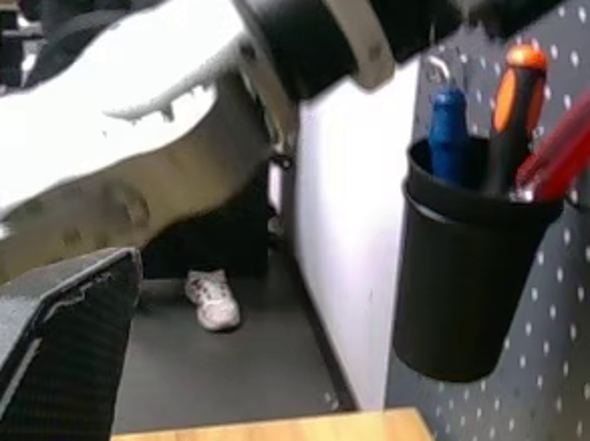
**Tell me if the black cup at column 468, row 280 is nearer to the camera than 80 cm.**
Yes

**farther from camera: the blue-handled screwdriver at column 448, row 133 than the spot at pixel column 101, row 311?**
Yes

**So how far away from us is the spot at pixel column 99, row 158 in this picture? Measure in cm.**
24.0 cm

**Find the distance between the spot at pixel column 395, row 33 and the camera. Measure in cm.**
26.2 cm

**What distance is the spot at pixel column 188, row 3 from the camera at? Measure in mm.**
251 mm

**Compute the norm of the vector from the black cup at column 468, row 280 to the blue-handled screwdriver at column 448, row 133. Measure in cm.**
7.7 cm

